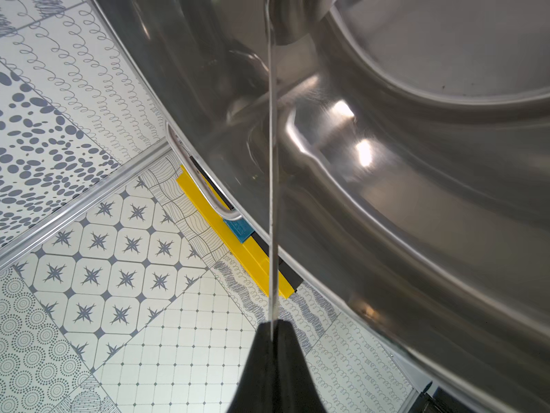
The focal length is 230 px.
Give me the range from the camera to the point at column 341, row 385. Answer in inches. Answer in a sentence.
From the viewpoint of this photo, the point at column 341, row 385 is 27.0in away.
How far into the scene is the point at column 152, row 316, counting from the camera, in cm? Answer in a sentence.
From the lens, the point at column 152, row 316 is about 60.2cm away.
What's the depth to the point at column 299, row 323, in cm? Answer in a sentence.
In camera coordinates, the point at column 299, row 323 has a depth of 68.7cm.
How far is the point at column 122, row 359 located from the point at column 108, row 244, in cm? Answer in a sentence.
Going straight from the point at column 122, row 359 to the point at column 108, row 244 covers 26.7cm.
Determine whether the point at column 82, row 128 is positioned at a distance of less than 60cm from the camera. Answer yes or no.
Yes.
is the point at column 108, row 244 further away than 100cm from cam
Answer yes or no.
No.
